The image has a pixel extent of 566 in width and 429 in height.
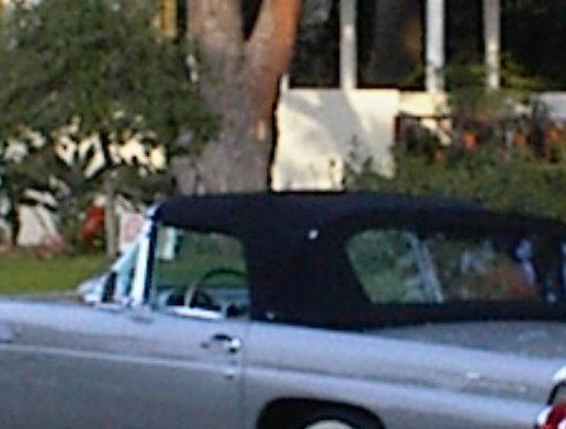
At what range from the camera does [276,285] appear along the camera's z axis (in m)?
10.9

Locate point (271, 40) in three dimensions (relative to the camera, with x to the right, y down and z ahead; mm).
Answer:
(-103, -1568, 24744)

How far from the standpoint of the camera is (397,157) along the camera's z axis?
1190 inches

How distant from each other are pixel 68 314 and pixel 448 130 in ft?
73.5

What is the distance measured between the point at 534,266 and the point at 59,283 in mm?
15150

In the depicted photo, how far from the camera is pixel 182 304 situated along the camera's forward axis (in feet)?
37.4

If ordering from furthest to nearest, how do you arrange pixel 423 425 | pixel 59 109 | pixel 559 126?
1. pixel 559 126
2. pixel 59 109
3. pixel 423 425

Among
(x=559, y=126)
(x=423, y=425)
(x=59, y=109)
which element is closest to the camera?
(x=423, y=425)

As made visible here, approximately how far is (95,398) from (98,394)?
0.09ft

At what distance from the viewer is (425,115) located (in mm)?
34156

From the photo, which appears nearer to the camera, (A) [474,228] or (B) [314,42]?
(A) [474,228]

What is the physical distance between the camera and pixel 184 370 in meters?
11.1

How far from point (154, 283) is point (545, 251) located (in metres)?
1.65

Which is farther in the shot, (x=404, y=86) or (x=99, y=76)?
(x=404, y=86)

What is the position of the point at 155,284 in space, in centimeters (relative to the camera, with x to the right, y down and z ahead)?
(-53, 29, 1154)

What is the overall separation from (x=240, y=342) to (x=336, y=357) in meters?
0.52

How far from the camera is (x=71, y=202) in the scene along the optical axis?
104ft

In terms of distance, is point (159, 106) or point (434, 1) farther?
point (434, 1)

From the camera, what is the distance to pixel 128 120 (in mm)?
21467

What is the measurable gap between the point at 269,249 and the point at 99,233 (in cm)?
2054

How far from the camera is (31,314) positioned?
11.9 metres

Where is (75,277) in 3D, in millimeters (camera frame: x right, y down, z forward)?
(-2057, 620, 27324)

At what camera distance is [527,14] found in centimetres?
3917
